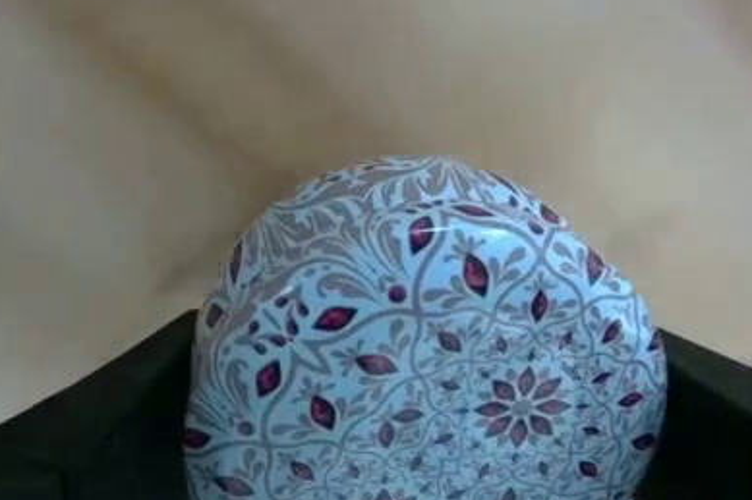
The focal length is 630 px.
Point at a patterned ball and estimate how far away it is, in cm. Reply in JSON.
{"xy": [428, 390], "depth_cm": 7.5}
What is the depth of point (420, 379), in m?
0.074
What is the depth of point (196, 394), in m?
0.078
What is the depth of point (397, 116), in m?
0.111
